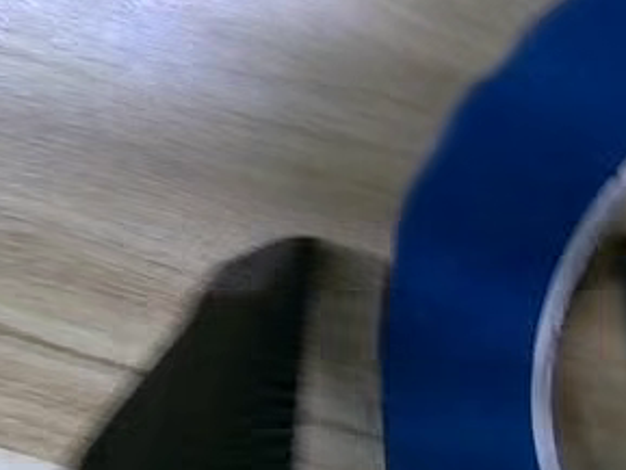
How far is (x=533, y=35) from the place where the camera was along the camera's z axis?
95mm

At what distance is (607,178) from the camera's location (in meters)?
0.094

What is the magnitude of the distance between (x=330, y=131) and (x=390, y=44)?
0.012 meters

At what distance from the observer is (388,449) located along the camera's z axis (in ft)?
0.337

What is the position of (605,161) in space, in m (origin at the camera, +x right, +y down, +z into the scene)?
(0.033, -0.008, 0.093)

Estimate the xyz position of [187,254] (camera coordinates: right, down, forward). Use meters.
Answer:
(-0.015, 0.002, 0.106)

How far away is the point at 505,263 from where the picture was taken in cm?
9.6

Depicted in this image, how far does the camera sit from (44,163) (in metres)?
0.104

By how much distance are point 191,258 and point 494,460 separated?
0.142 feet

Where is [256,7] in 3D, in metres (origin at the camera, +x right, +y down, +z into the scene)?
(-0.006, -0.027, 0.099)

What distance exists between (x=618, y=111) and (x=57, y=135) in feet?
0.215

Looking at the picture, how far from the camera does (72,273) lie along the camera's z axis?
0.108 meters

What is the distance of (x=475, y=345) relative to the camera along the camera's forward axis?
9.8 centimetres

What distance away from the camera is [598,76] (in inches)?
3.66

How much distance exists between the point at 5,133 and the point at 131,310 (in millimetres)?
26

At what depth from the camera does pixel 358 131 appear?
10.1cm
